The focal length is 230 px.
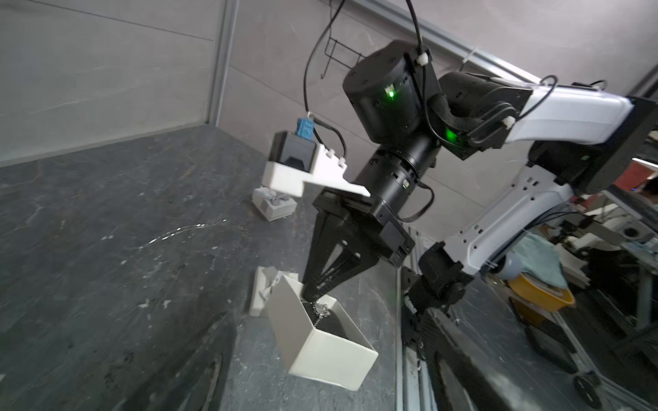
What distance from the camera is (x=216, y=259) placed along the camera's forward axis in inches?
15.70

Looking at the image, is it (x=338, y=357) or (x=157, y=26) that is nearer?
(x=338, y=357)

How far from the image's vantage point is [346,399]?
31.7 centimetres

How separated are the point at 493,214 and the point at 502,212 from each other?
0.014 meters

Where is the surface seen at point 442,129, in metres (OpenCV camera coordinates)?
(0.109, -0.060, 0.221)

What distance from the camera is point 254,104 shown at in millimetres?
781

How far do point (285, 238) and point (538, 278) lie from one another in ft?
2.556

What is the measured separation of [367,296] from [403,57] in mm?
417

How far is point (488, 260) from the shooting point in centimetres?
41.7

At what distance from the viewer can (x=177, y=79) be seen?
63.4 centimetres

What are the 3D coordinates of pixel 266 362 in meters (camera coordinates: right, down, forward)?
(-0.084, 0.211, 0.311)

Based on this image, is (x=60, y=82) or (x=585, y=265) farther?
(x=585, y=265)

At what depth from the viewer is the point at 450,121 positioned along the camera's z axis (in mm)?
213

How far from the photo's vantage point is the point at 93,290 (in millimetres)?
294

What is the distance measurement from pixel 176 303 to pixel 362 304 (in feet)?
1.034

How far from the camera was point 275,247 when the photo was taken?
18.65 inches

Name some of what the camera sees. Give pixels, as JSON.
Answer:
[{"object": "necklace", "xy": [318, 313]}]

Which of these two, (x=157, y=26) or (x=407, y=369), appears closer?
(x=407, y=369)
